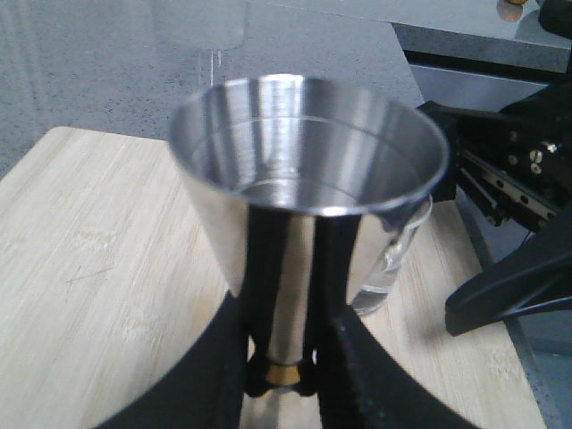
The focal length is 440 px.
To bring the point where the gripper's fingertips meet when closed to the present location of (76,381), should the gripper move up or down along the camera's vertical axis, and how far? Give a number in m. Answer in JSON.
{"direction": "down", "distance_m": 0.037}

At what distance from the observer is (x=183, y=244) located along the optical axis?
0.23 meters

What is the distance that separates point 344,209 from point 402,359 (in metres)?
0.15

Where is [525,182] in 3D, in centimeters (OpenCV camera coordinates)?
(12.0, -0.7, 22.3)

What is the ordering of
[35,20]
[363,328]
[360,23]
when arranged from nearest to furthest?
[363,328] < [35,20] < [360,23]

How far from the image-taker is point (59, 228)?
0.23 metres

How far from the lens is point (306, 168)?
116mm

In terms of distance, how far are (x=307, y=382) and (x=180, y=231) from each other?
0.17 metres

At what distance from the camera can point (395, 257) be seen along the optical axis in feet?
0.62

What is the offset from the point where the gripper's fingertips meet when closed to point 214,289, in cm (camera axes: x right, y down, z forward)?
(-3.4, 1.1, 9.5)

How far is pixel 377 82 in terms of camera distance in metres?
0.49

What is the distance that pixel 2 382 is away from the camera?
0.17m

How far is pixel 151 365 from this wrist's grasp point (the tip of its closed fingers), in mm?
88

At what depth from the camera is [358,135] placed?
10.9cm

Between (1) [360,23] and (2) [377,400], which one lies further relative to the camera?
(1) [360,23]

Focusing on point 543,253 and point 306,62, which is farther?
point 306,62

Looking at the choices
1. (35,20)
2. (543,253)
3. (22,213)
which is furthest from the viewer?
(35,20)

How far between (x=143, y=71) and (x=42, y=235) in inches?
10.06

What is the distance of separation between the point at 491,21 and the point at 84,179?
0.76 m

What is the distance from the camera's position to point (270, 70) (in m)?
0.48

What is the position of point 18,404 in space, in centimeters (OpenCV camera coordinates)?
(-9.6, 7.5, 15.9)

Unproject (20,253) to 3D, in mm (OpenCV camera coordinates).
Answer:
(-127, 27, 212)

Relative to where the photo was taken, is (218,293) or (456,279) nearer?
(218,293)

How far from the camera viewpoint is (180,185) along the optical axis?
27.0cm

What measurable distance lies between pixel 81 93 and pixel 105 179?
157mm

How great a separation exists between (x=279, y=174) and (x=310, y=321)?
42 mm

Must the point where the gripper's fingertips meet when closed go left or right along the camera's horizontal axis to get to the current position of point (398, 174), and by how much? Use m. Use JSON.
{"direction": "right", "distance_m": 0.026}
